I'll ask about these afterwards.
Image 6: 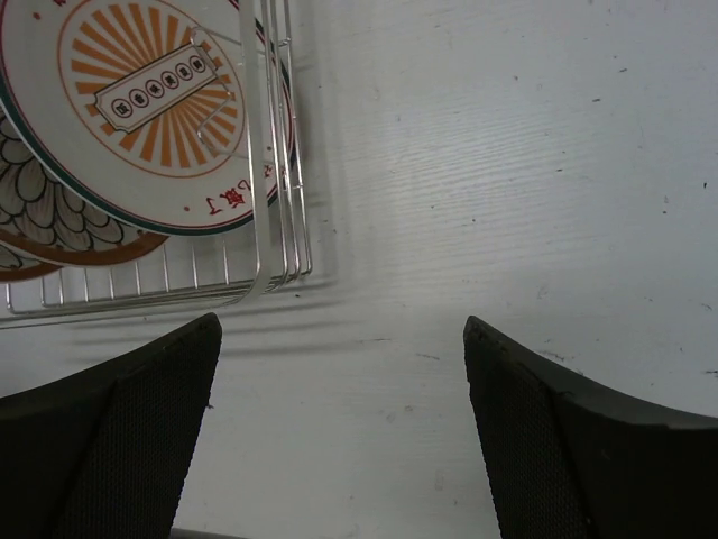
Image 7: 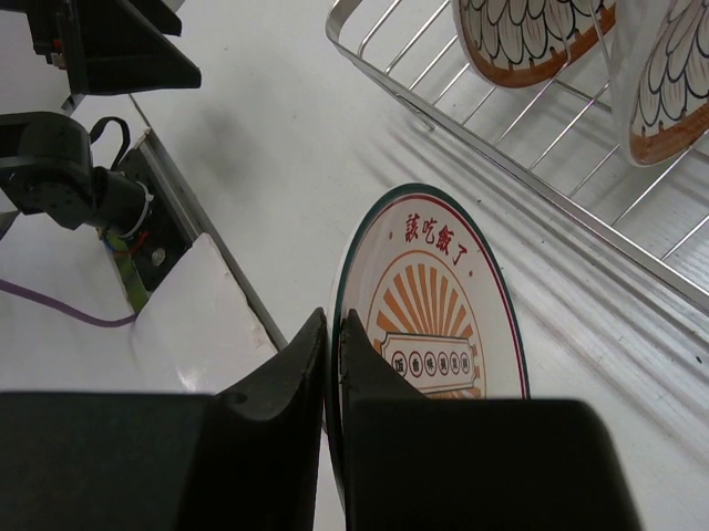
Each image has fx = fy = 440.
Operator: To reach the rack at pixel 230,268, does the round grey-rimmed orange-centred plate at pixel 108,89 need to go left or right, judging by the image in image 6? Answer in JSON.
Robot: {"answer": "right"}
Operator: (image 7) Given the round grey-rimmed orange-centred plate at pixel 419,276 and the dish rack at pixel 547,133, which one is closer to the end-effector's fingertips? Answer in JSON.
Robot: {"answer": "round grey-rimmed orange-centred plate"}
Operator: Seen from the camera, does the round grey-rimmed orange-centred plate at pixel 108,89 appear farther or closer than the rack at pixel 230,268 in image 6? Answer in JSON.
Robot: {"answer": "closer"}
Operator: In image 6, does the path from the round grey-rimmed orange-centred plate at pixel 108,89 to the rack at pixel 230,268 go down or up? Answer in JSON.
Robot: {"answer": "down"}
